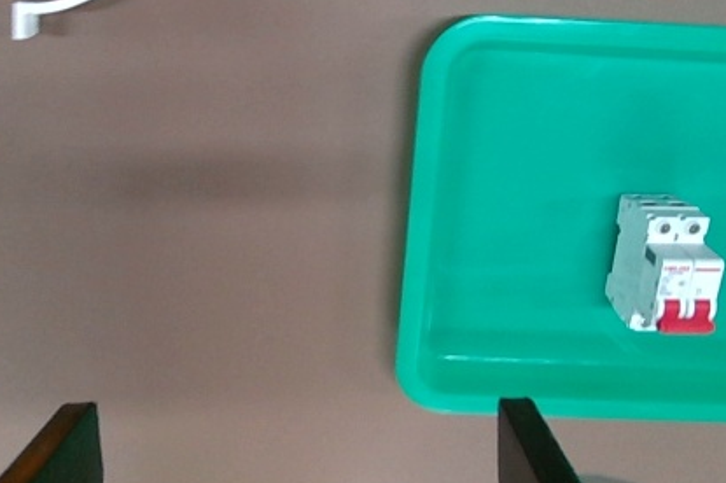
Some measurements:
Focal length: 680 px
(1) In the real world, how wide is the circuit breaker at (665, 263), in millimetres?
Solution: about 66 mm
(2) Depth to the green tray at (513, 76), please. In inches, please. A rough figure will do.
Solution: about 16 in
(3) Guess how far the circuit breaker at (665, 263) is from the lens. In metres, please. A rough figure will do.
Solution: about 0.38 m
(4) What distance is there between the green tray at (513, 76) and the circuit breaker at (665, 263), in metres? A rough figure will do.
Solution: about 0.14 m
